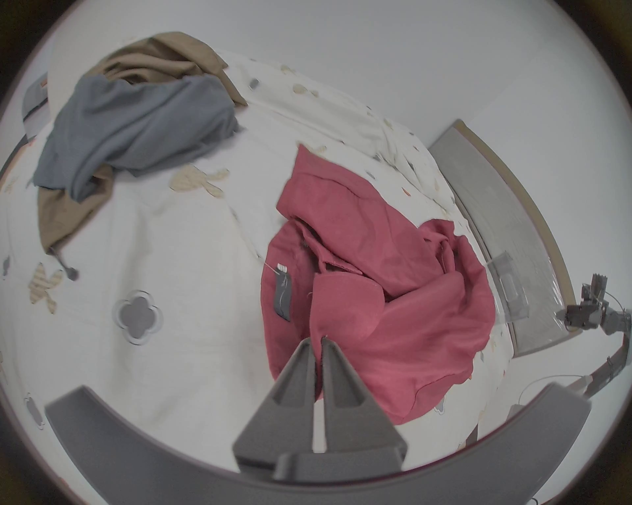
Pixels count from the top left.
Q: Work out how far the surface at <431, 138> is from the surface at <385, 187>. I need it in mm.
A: About 1110 millimetres.
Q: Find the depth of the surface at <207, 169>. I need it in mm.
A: Roughly 211 millimetres.
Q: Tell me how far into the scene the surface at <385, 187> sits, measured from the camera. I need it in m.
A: The depth is 0.426 metres.
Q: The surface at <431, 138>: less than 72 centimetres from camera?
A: no
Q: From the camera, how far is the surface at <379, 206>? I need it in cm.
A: I'd estimate 21.4 centimetres.
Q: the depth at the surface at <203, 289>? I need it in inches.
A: Maybe 5.8 inches.
